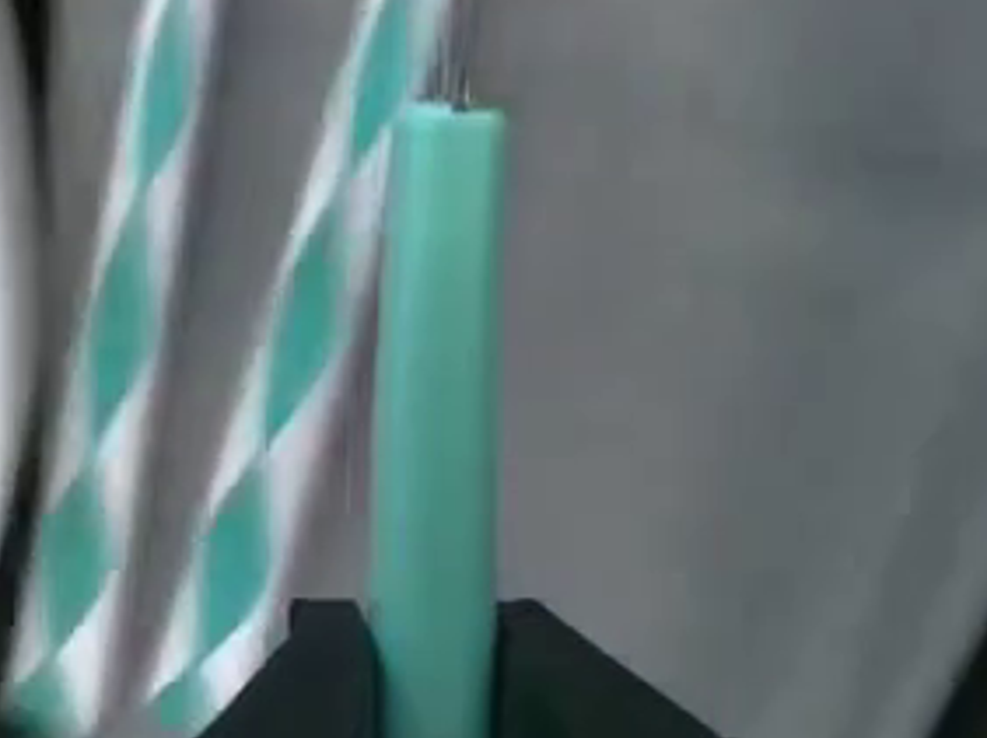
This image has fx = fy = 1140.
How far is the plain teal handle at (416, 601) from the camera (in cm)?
10.0
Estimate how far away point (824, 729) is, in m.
0.14
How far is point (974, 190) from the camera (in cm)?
11.5
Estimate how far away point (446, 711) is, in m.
0.09
